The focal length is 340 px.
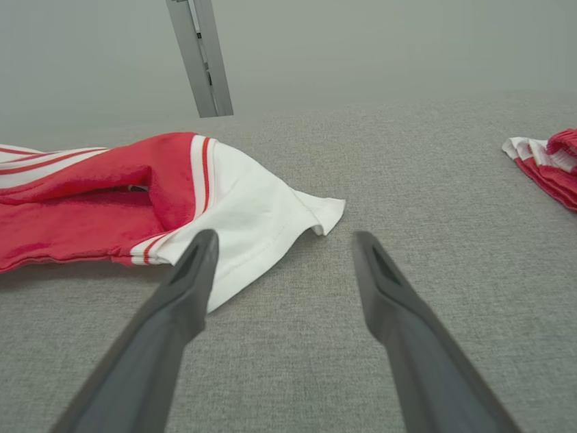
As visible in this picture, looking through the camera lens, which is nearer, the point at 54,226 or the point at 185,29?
the point at 54,226

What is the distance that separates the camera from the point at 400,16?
1.981 ft

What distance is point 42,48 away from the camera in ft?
2.046

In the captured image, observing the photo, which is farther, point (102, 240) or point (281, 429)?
point (102, 240)

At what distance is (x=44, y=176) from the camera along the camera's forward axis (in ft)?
0.741

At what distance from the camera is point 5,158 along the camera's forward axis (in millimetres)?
232

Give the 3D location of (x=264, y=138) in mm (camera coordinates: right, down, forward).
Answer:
(-25, -79, 340)

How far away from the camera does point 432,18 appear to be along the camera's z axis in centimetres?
60.7

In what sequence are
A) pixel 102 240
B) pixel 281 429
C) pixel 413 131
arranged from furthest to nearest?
pixel 413 131
pixel 102 240
pixel 281 429

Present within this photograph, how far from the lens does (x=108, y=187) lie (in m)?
0.230

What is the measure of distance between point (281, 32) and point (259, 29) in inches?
1.67

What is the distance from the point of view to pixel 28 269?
223 mm

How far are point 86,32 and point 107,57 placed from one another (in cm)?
5.5

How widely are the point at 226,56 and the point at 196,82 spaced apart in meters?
0.083

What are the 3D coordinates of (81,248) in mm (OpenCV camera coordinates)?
(-128, 20, 203)

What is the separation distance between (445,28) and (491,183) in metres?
0.503

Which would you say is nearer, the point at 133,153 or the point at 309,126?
the point at 133,153

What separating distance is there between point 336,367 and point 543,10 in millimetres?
750

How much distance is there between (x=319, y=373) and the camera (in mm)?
160

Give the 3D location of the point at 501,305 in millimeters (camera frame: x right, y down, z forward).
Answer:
(109, 46, 179)

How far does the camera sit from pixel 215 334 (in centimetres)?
17.7

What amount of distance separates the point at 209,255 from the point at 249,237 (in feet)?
0.351

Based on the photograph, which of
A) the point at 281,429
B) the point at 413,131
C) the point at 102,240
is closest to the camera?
the point at 281,429
